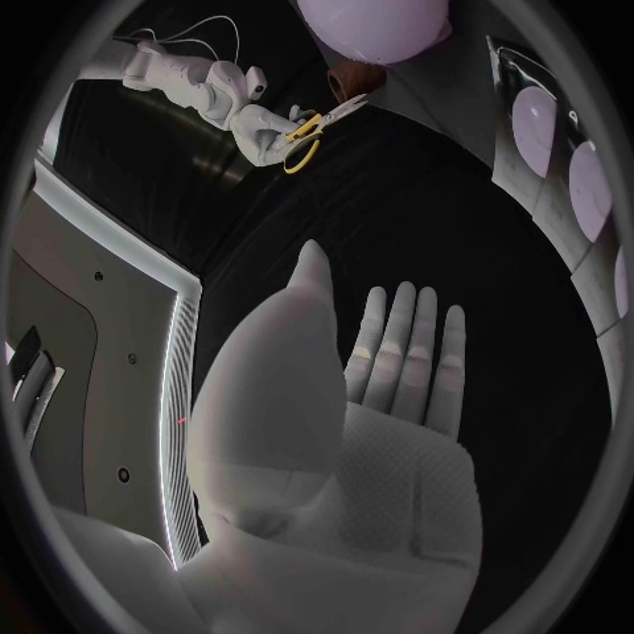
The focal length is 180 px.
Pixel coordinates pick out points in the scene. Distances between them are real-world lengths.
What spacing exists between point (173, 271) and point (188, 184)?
27.06 inches

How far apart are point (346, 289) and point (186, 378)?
136.1 centimetres

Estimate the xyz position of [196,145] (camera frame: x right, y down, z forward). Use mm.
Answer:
(-799, -902, 804)

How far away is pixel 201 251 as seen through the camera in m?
1.401

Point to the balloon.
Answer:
(375, 21)

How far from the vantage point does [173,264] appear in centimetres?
133.3

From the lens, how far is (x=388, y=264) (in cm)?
55.8

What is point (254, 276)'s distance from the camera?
1.012m

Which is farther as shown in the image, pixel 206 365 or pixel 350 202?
pixel 206 365

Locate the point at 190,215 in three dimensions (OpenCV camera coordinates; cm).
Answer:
(-102.1, -65.4, 113.6)

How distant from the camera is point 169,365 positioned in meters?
1.089

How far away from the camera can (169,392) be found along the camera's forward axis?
3.347 ft

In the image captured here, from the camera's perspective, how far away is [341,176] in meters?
0.796

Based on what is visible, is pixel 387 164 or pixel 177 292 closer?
pixel 387 164

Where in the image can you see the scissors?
(305, 132)

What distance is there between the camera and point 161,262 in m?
1.221

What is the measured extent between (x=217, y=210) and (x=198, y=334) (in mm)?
844

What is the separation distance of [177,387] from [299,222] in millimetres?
1297

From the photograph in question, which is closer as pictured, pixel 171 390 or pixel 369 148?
pixel 369 148
